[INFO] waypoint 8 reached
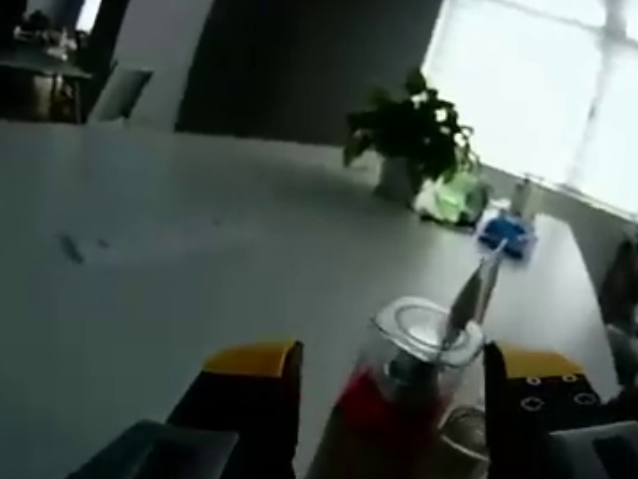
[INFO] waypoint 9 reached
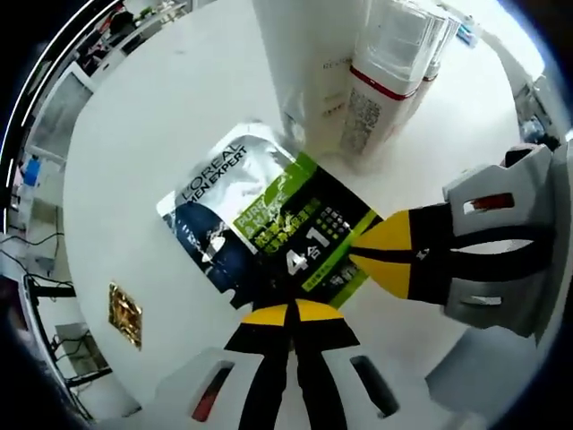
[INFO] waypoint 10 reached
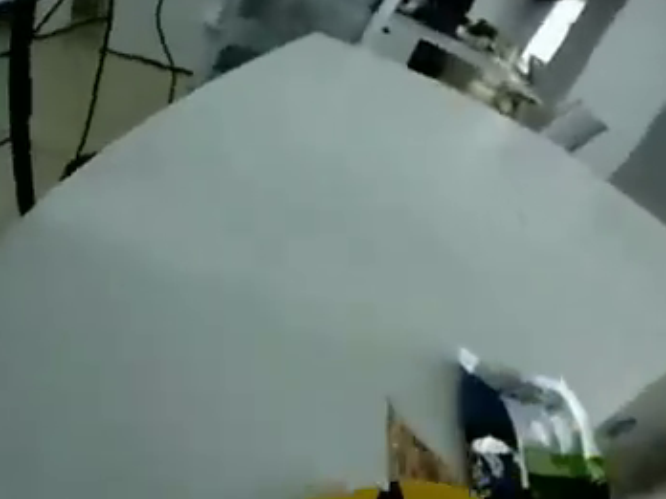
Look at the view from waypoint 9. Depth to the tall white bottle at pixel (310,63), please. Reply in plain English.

I'd say 5.8 cm.

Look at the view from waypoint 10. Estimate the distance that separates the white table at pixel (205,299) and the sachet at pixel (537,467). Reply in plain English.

~21.3 cm

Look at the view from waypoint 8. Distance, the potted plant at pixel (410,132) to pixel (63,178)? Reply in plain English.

roughly 86.5 cm

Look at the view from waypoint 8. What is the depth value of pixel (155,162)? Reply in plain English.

Its depth is about 73.1 cm.

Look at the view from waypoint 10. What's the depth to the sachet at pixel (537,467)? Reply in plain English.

The depth is 18.7 cm.

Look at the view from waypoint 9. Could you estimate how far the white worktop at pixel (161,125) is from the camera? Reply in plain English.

I'd estimate 16.8 cm.

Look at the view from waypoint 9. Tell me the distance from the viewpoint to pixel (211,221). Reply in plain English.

Roughly 13.2 cm.

